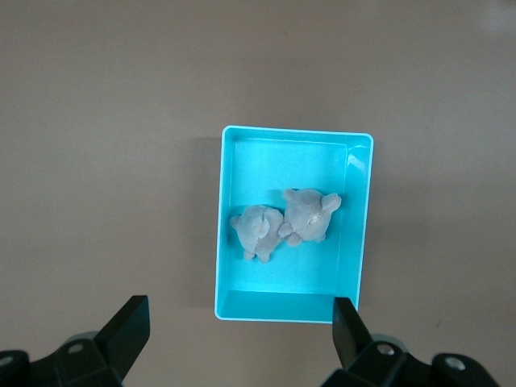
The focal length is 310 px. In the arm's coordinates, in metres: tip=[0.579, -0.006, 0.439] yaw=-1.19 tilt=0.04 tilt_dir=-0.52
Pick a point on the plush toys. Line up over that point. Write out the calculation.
Plush toys: at (284, 222)
Going straight down, the gripper lands at: (248, 218)
Offset right in the picture: about 0.063 m
Offset up in the picture: about -0.010 m
Picture right, in the arm's axes = (cos(yaw), sin(yaw)) = (cos(-1.19), sin(-1.19)) = (0.372, -0.928)
Picture up, in the arm's axes = (-sin(yaw), cos(yaw)) = (0.928, 0.372)
Move = offset right * picture right + offset up * picture up = 0.063 * (0.372, -0.928) + (-0.010) * (0.928, 0.372) = (0.014, -0.062) m
New position = tip + move = (0.579, -0.006) + (0.014, -0.062) = (0.593, -0.068) m
Distance to move = sqrt(0.014^2 + (-0.062)^2) = 0.064 m
Lined up to begin with (within 0.02 m)? 0.064 >= 0.02, so no
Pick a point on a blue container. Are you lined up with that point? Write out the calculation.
Blue container: at (351, 226)
Going straight down, the gripper lands at: (248, 218)
Offset right in the picture: about 0.187 m
Offset up in the picture: about -0.022 m
Picture right, in the arm's axes = (cos(yaw), sin(yaw)) = (cos(-1.19), sin(-1.19)) = (0.372, -0.928)
Picture up, in the arm's axes = (-sin(yaw), cos(yaw)) = (0.928, 0.372)
Move = offset right * picture right + offset up * picture up = 0.187 * (0.372, -0.928) + (-0.022) * (0.928, 0.372) = (0.049, -0.182) m
New position = tip + move = (0.579, -0.006) + (0.049, -0.182) = (0.628, -0.188) m
Distance to move = sqrt(0.049^2 + (-0.182)^2) = 0.188 m
Lined up (within 0.02 m)? 0.188 >= 0.02, so no
